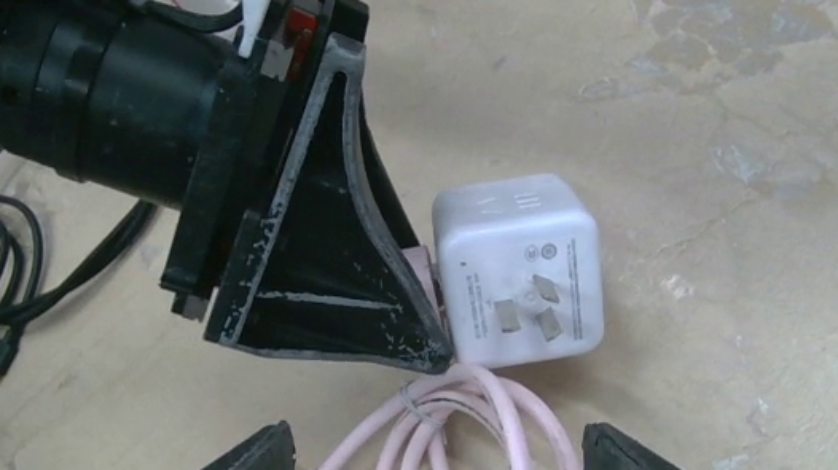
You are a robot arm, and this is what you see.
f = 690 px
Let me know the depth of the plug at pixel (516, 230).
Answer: ~23.5 cm
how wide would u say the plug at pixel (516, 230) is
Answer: ~5.6 cm
